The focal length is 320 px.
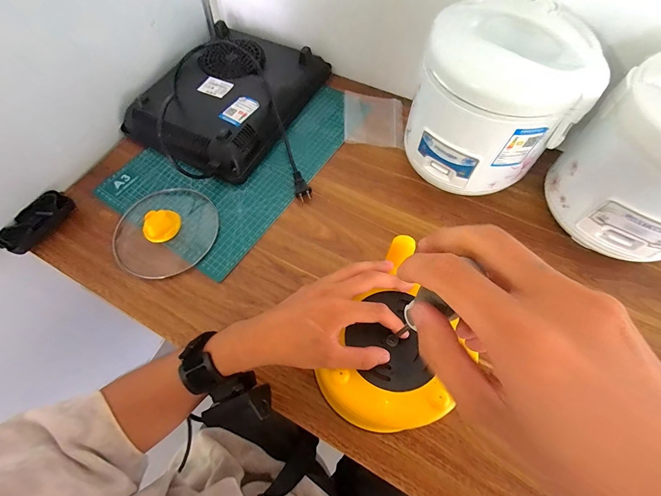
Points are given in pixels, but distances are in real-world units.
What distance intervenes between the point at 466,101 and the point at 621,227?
0.259m

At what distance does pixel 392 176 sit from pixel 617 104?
298 millimetres

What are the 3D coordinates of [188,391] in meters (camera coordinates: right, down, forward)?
(-0.136, 0.137, 0.302)

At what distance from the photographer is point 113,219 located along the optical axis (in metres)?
0.545

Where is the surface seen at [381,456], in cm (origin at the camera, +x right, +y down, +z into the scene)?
(6.0, 24.5, 37.1)

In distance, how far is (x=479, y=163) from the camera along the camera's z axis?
440mm

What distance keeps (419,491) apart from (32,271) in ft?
2.225

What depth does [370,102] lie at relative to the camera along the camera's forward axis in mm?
633

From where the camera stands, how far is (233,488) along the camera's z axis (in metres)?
0.355

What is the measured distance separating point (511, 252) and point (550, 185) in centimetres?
45.9

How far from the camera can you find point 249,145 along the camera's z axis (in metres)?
0.552

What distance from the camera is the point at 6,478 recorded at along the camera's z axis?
0.787 feet

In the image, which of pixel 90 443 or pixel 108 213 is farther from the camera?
pixel 108 213

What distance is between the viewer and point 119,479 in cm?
29.2

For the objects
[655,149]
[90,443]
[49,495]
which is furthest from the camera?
[655,149]

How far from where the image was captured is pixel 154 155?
57.2 centimetres

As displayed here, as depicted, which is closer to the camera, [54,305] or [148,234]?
[148,234]

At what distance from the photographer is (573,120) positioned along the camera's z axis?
38.7 centimetres

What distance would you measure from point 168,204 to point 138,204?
5.1cm

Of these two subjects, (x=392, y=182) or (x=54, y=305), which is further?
(x=54, y=305)

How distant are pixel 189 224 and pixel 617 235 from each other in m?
0.627

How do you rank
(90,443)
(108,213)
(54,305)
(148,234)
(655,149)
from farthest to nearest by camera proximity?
(54,305) > (108,213) > (148,234) > (655,149) > (90,443)

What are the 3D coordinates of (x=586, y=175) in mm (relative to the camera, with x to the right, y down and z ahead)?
(345, -98, 427)
